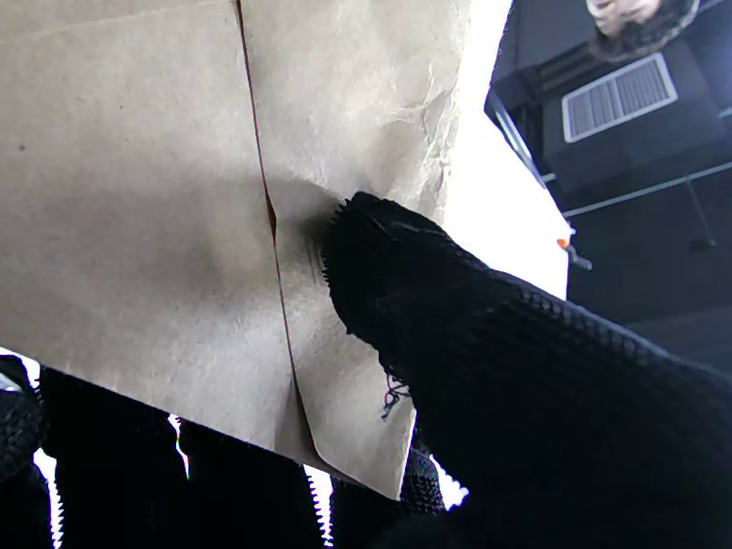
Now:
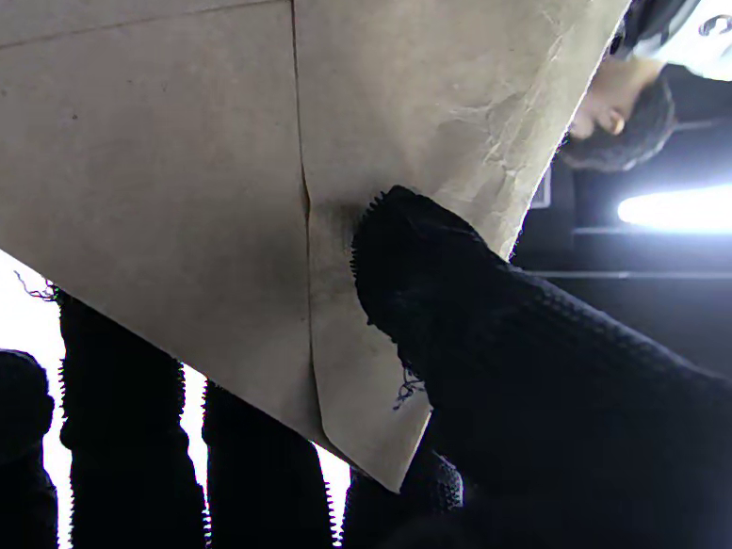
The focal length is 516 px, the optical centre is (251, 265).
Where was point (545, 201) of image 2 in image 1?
[669, 91]
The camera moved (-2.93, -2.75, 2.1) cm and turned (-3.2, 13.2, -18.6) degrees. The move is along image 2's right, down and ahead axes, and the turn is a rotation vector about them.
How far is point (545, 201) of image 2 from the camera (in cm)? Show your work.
In image 1: (669, 91)
Lens distortion: small
Without the rotation = (669, 91) rotated by (3.2, -13.2, 18.6) degrees = (537, 194)
Disparity in x = 537 - 545 = -8 px, too small to triangulate
Depth by eye ~ 367.6 cm
